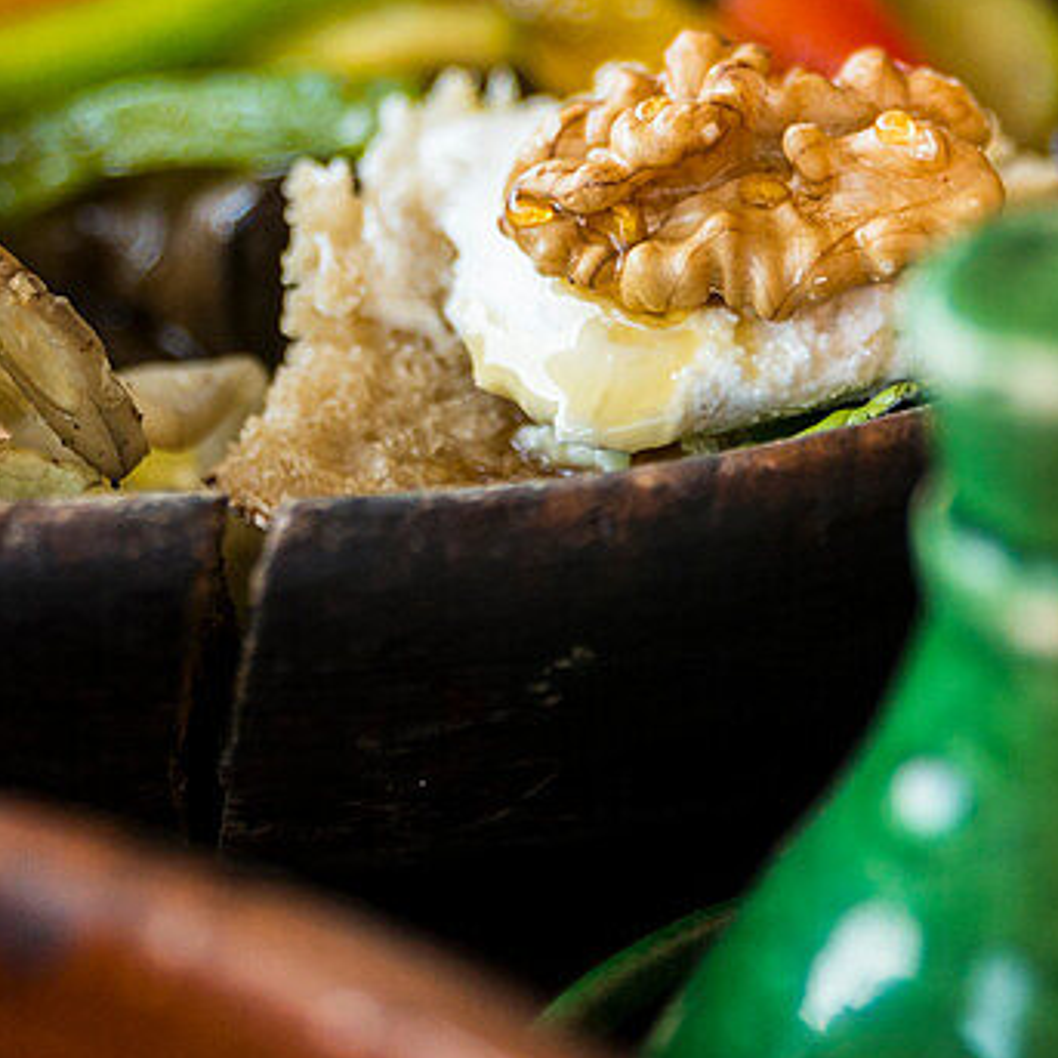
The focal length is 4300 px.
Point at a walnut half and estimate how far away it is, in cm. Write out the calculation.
Location: (751, 180)
Endpoints: (504, 211), (994, 155)
Apparent size = sqrt((994 - 504)**2 + (211 - 155)**2) = 493 px
Actual size ~ 3.5 cm
Distance = focal length * actual size / apparent size = 4300 * 3.5 / 493 = 30.5 cm
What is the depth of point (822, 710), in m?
0.28
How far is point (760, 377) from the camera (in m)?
0.30
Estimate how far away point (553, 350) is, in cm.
30.0
